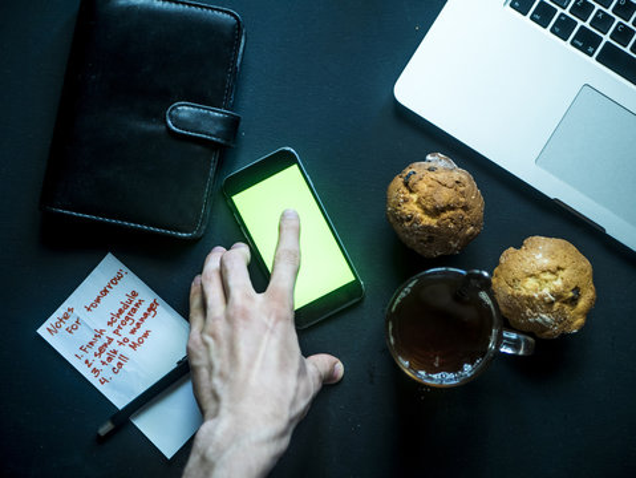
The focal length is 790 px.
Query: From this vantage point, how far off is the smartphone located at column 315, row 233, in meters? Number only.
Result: 0.625
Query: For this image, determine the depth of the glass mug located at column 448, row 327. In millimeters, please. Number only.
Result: 574
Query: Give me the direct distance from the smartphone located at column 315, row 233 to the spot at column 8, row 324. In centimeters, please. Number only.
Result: 25.6
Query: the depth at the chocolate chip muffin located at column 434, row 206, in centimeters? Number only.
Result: 56.3
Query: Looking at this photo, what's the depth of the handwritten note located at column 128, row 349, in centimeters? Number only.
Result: 62.9
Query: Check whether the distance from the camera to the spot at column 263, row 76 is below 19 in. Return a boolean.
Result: False
